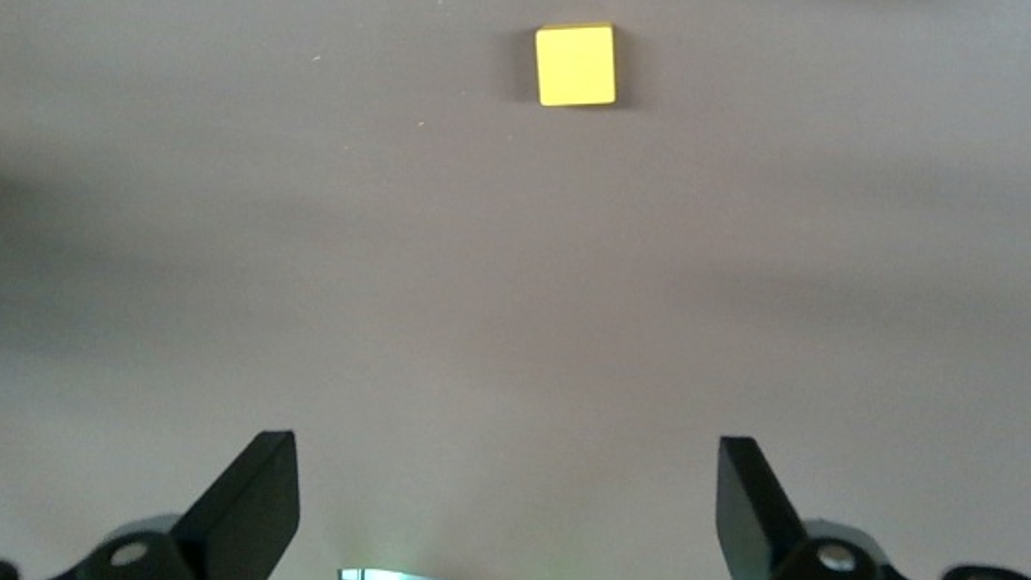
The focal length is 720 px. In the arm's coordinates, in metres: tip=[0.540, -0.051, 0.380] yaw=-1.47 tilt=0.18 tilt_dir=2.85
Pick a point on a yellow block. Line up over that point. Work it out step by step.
Yellow block: at (576, 67)
Where the gripper would land: (577, 131)
Gap right in the image ≈ 0.001 m
Gap up in the image ≈ 0.052 m
Image right, in the arm's axes = (cos(yaw), sin(yaw)) = (cos(-1.47), sin(-1.47)) = (0.101, -0.995)
Image up, in the arm's axes = (-sin(yaw), cos(yaw)) = (0.995, 0.101)
Move = gap right × image right + gap up × image up = 0.001 × (0.101, -0.995) + 0.052 × (0.995, 0.101) = (0.052, 0.004) m
New position = tip + move = (0.540, -0.051) + (0.052, 0.004) = (0.592, -0.047) m
Distance to move = √(0.052² + 0.004²) = 0.052 m
Lined up before the move (within 0.02 m)? 0.052 ≥ 0.02, so no
